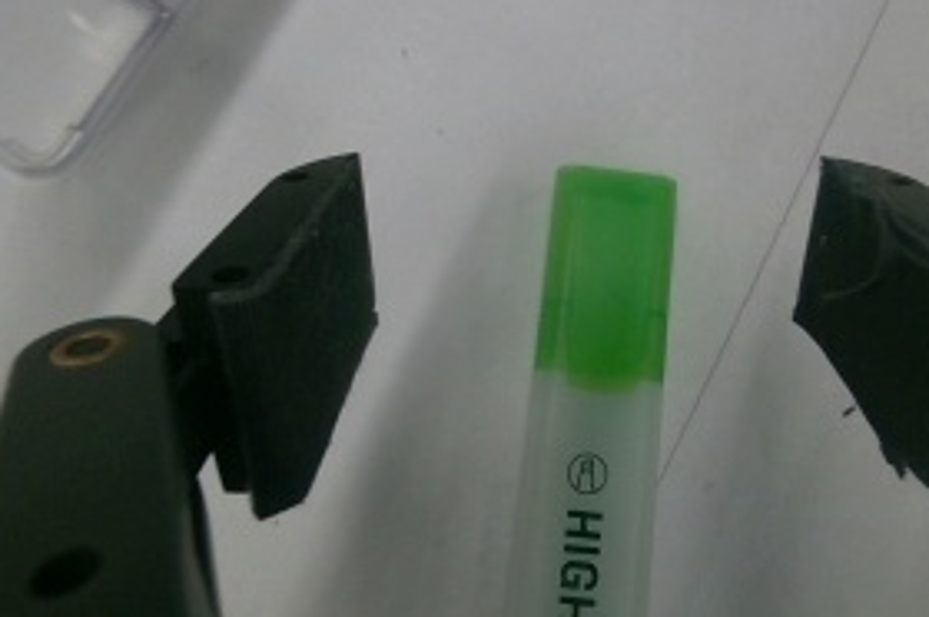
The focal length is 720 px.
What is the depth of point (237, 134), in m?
0.150
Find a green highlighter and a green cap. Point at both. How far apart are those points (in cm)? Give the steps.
Green highlighter: pixel (582, 542), depth ≈ 12.2 cm
Green cap: pixel (602, 343), depth ≈ 12.8 cm
Gap across the image ≈ 3.4 cm
Depth gap = 12.8 - 12.2 = 0.6 cm
Distance = √(gap across the image² + depth gap²) = √(3.4² + 0.6²) = 3.5 cm
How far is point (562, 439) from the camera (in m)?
0.125
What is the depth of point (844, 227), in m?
0.099
